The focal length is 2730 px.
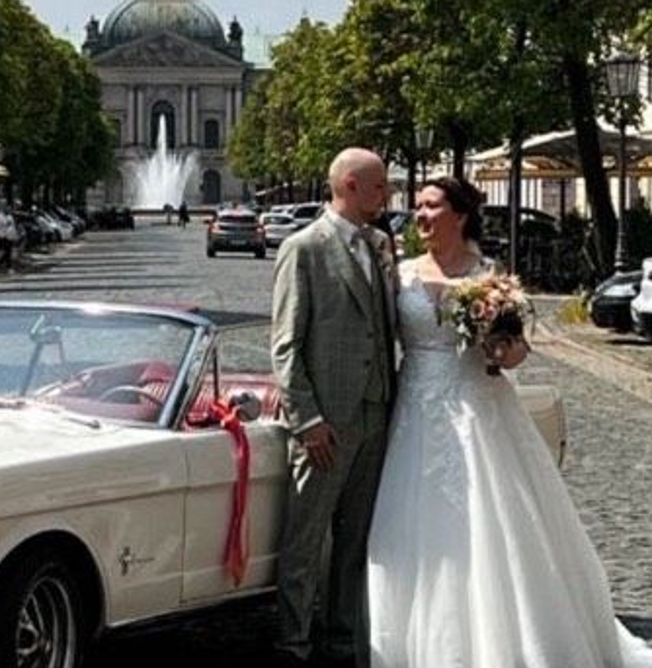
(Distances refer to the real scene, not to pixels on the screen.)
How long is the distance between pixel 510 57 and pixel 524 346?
41484mm

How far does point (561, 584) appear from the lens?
9418 millimetres

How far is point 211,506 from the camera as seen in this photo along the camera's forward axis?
945 cm

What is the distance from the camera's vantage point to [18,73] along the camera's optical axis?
79525mm

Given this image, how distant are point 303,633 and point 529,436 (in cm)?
107

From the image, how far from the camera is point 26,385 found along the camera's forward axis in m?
9.74

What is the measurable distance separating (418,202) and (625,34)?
3042 centimetres

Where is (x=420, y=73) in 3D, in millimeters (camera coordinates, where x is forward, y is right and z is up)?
(54267, 1882, 5185)

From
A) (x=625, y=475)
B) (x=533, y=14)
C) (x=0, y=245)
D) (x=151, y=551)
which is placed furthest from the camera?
(x=0, y=245)

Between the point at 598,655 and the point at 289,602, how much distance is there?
1.09 m

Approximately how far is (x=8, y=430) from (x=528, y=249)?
44647 millimetres

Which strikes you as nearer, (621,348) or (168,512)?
(168,512)

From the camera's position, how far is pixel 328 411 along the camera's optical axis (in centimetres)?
969

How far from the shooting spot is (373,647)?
9423mm

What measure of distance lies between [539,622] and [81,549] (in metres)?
1.64

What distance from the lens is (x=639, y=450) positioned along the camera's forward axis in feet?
67.8

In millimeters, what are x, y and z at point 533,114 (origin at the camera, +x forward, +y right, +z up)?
(52807, 4017, 4246)

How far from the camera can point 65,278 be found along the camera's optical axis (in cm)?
6134

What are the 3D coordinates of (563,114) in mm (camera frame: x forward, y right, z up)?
(56991, 4944, 4581)

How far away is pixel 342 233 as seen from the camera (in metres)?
9.75

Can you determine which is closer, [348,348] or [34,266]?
[348,348]

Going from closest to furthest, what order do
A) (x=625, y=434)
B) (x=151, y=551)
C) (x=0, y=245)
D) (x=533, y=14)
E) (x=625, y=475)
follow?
(x=151, y=551), (x=625, y=475), (x=625, y=434), (x=533, y=14), (x=0, y=245)

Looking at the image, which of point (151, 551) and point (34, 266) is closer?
point (151, 551)
